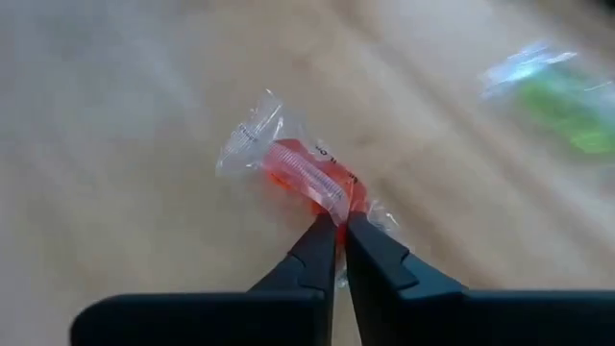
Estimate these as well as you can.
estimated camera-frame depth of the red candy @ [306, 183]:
5 in
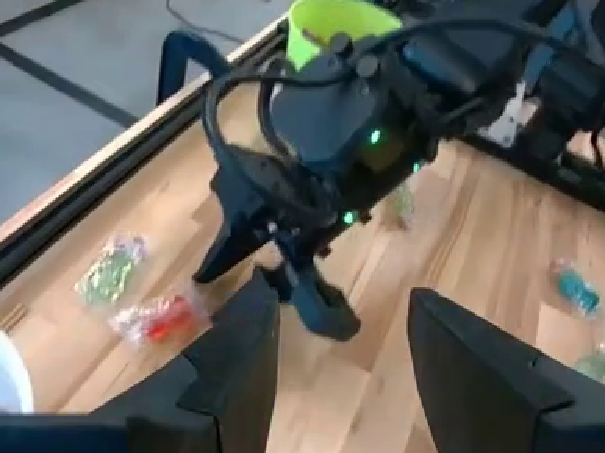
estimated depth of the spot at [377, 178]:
13 in
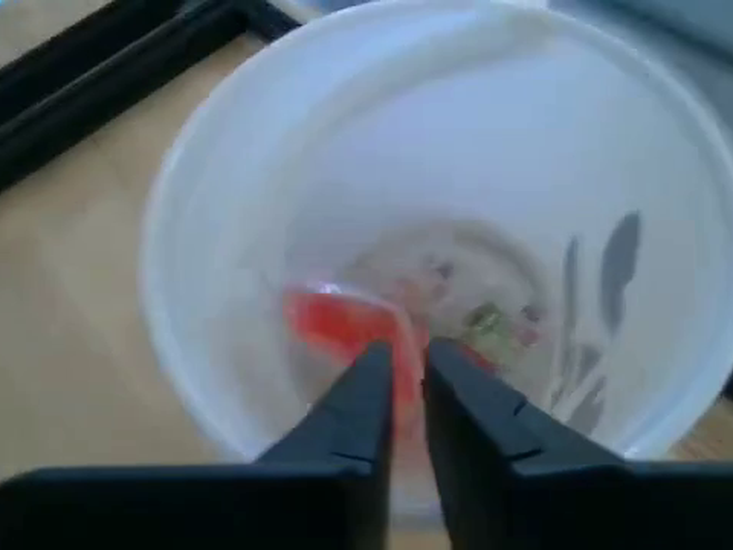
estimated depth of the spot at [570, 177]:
7 in
